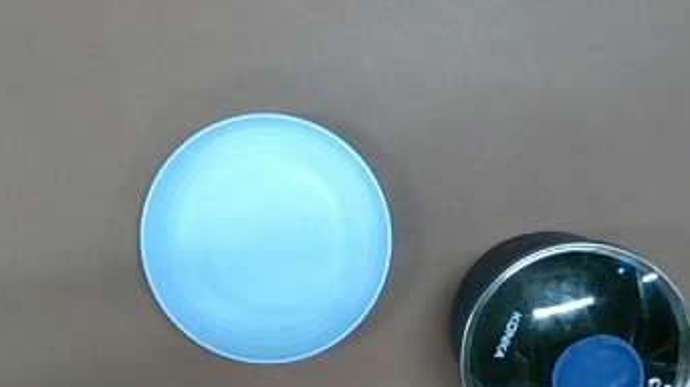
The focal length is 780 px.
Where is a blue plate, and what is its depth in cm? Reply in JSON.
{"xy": [265, 236], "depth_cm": 63.8}
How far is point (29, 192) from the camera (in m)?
0.643
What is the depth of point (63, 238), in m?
0.648
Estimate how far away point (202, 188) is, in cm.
63.2
